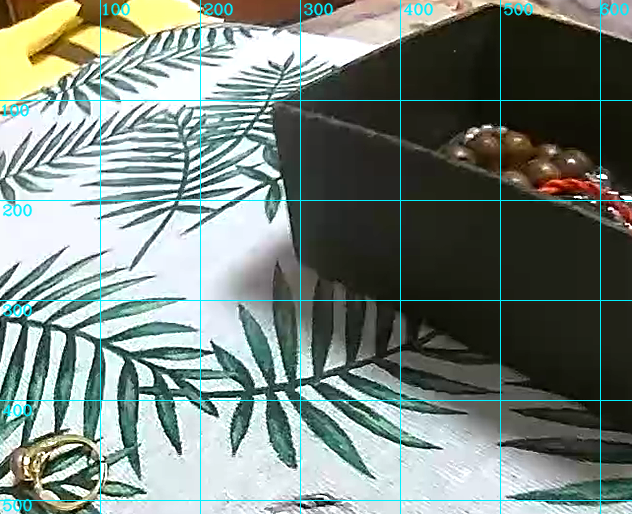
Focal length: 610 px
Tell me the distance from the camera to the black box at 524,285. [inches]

5.3 inches

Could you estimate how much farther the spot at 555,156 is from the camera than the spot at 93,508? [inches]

2.5 inches

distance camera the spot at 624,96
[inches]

8.1 inches

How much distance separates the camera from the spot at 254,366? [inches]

6.5 inches

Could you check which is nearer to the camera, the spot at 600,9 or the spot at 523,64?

the spot at 523,64

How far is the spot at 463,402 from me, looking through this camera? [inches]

5.9 inches

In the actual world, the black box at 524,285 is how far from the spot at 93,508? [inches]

4.7 inches

